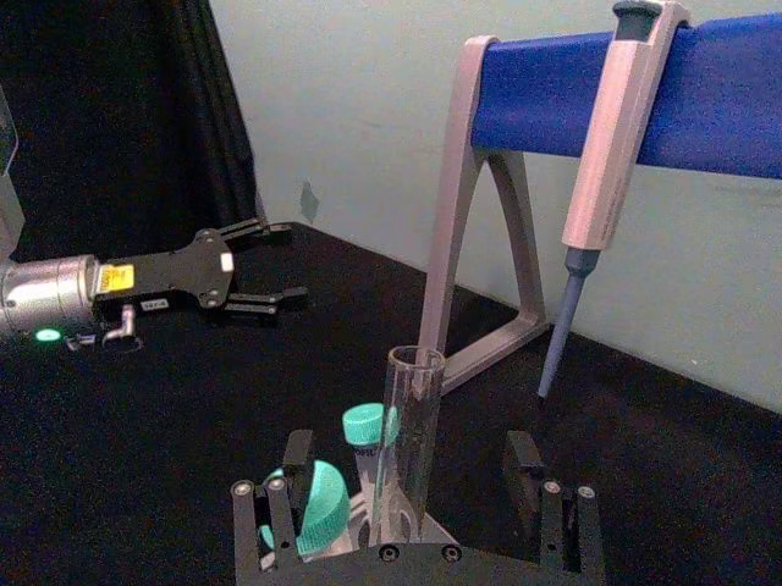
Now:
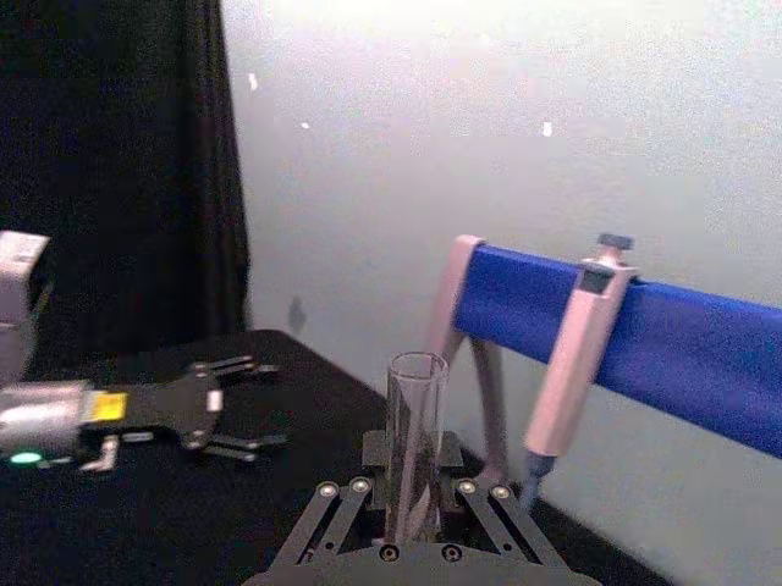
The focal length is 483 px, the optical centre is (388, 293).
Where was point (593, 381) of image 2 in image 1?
[638, 159]
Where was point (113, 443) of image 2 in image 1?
[130, 312]
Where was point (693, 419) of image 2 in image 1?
[763, 172]
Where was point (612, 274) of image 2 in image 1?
[657, 11]
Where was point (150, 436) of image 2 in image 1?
[165, 303]
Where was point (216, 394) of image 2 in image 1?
[228, 256]
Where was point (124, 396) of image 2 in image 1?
[131, 267]
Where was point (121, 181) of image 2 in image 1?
[99, 82]
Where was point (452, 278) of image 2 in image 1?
[464, 89]
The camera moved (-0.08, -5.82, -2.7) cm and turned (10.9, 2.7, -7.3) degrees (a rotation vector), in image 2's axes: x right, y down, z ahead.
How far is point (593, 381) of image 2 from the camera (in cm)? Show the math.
In image 1: (638, 159)
Lens distortion: small
With the camera's turn undone = (638, 159) rotated by (-10.9, -2.7, 7.3) degrees = (612, 285)
Parallax in y = 285 - 381 = -96 px
Pixels from centre = 285 - 293 = -8 px
Depth = (focal length * move down - pixels from centre * move ahead) / parallax = (483 * (-5.82) - (-8) * (-2.7)) / (-96) = (-2811.06 - 21.6) / (-96) = -2832.66 / (-96) = 29.5 cm
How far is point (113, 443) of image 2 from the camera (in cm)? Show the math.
In image 1: (130, 312)
Lens distortion: small
With the camera's turn undone = (130, 312) rotated by (-10.9, -2.7, 7.3) degrees = (88, 371)
Parallax in y = 371 - 443 = -72 px
Pixels from centre = 371 - 293 = 78 px
Depth = (focal length * move down - pixels from centre * move ahead) / parallax = (483 * (-5.82) - 78 * (-2.7)) / (-72) = (-2811.06 - (-210.6)) / (-72) = -2600.46 / (-72) = 36.1 cm
